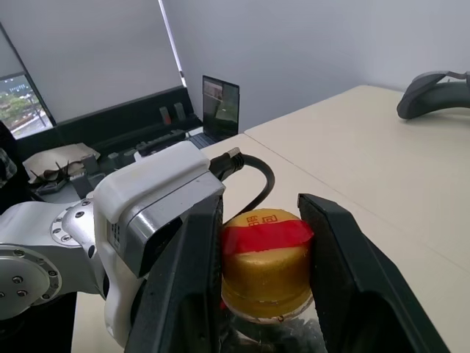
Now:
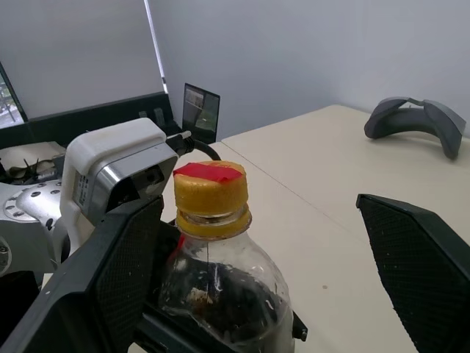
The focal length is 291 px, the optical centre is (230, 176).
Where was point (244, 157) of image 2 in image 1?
[269, 148]
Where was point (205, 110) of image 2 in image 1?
[224, 101]
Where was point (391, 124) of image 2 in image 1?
[428, 102]
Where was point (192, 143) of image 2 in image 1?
moved
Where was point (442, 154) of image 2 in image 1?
out of view
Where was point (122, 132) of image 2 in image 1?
moved
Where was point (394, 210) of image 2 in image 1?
on the gripper
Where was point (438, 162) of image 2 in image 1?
out of view
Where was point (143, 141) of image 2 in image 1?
moved
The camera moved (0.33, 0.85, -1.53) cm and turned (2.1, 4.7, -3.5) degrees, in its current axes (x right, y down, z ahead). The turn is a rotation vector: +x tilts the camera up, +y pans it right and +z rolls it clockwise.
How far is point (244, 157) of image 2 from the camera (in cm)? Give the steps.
In image 1: (269, 148)
Lens distortion: small
With the camera's turn undone = (269, 148) rotated by (-2.1, -4.7, 3.5) degrees = (246, 161)
Shift in y = 161 - 157 = 4 px, too small to triangulate
Depth by eye ≈ 63.1 cm
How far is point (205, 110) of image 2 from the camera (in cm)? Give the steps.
In image 1: (224, 101)
Lens distortion: small
With the camera's turn undone = (224, 101) rotated by (-2.1, -4.7, 3.5) degrees = (204, 111)
Shift in x = 204 - 205 = -1 px, too small to triangulate
Depth by eye ≈ 91.2 cm
